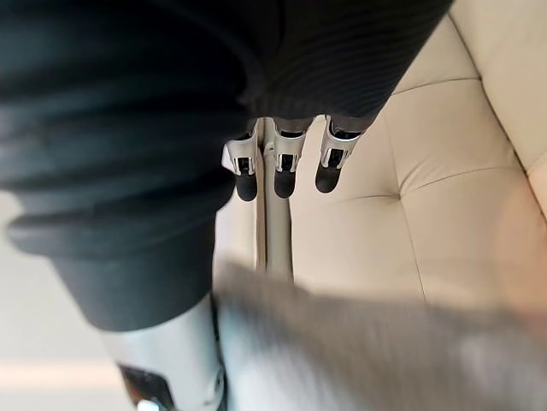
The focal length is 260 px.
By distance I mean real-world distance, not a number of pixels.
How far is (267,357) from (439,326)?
4.6 centimetres

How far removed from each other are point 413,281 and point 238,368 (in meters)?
0.351

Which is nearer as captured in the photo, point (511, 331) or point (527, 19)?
point (511, 331)

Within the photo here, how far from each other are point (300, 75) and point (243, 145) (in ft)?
0.281

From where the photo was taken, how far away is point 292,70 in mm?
60

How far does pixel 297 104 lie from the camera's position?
73 millimetres

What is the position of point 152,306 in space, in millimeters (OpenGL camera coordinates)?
(-26, -21, -58)

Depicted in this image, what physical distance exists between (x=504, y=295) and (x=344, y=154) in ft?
0.965

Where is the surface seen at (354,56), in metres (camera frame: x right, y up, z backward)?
(0.020, 0.037, -0.061)

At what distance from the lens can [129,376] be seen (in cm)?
6.3

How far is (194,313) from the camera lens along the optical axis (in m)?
0.063

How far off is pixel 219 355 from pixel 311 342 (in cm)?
2.7

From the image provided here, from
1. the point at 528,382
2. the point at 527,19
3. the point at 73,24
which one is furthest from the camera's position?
the point at 527,19

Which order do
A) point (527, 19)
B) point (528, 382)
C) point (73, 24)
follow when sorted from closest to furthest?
1. point (73, 24)
2. point (528, 382)
3. point (527, 19)

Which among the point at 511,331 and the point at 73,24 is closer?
the point at 73,24

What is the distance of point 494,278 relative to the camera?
307 mm

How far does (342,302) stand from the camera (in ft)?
0.249

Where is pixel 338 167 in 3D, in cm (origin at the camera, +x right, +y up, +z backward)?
(4.7, 3.3, -17.3)

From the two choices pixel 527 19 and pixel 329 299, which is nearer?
pixel 329 299

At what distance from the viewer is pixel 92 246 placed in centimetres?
4.9

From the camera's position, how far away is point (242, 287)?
78mm

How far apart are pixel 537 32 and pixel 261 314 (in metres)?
0.495

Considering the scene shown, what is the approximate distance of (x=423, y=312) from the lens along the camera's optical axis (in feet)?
0.230
